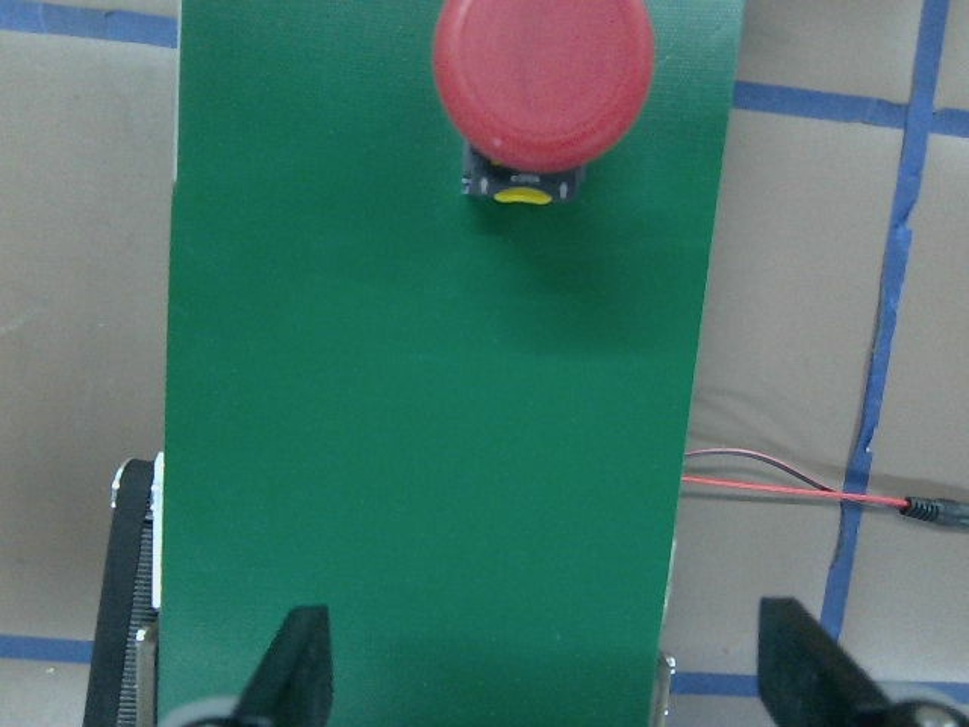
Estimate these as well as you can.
Give the two-axis move, ignoring depth, that centers the gripper on the yellow button.
Answer:
I'd say 0.2 cm to the left and 9.7 cm up.
How deep is the yellow button relative to the fingertips, in the gripper's pointing direction?
Answer:
I'd say 2.5 cm.
